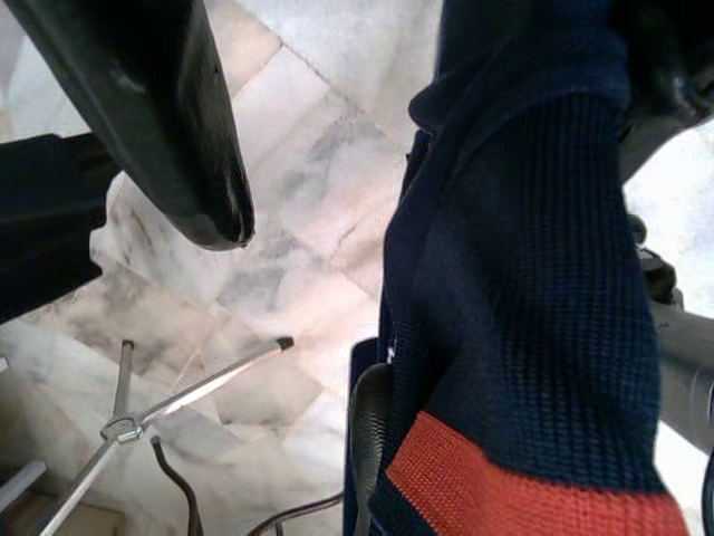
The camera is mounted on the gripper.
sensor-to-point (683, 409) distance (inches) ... 11.9
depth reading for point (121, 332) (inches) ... 41.8
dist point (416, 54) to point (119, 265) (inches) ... 29.8
